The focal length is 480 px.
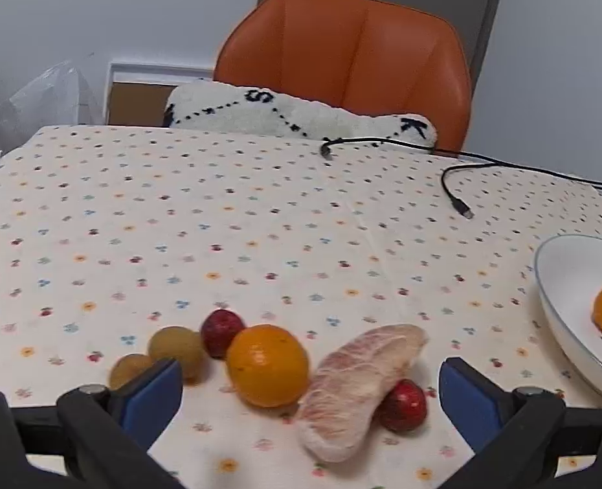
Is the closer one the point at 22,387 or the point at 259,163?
the point at 22,387

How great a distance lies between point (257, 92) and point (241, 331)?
2.117 ft

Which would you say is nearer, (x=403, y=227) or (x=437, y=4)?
(x=403, y=227)

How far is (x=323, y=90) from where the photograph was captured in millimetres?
893

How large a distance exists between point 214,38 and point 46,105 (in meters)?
0.613

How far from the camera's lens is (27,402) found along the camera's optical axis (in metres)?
0.191

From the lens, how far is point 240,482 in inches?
7.20

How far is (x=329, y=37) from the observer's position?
0.861 metres

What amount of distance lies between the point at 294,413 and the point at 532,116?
1484 millimetres

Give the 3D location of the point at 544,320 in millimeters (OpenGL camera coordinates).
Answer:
(175, -55, -313)

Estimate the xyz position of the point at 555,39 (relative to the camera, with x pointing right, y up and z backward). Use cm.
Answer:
(79.5, 65.2, -126.9)

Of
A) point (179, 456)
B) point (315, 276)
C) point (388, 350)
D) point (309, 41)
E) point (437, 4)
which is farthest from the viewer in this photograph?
point (437, 4)

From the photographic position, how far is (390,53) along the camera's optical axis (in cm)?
84.7

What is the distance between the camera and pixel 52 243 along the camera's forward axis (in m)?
0.295

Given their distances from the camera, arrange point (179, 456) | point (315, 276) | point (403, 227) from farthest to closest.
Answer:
point (403, 227) → point (315, 276) → point (179, 456)

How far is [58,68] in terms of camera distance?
4.379 ft

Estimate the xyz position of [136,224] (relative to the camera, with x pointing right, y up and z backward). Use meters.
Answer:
(-0.117, 0.015, -0.331)

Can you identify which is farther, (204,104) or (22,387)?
(204,104)

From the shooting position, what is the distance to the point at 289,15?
0.847 meters

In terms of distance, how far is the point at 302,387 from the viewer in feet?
0.700

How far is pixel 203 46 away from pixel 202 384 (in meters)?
1.557

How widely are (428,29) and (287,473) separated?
2.775ft

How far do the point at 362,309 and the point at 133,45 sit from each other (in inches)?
60.87
